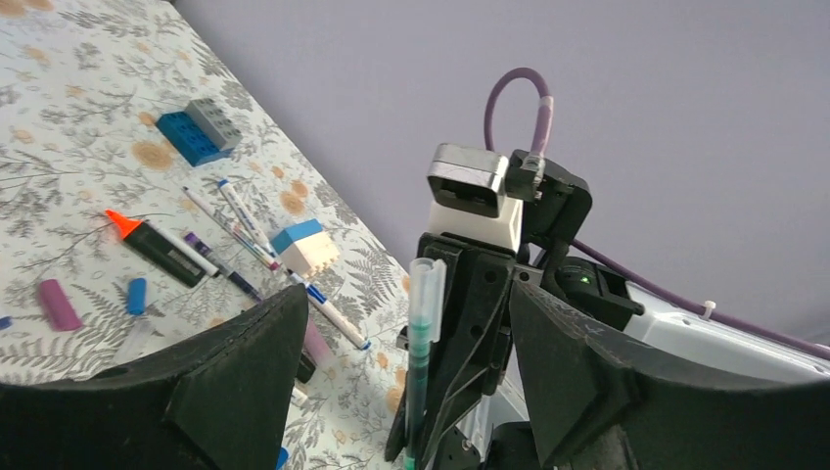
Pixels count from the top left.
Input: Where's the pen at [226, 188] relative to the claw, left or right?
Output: left
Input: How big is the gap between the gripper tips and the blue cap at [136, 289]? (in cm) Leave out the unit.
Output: 31.7
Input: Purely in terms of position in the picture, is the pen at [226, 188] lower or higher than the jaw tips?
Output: higher
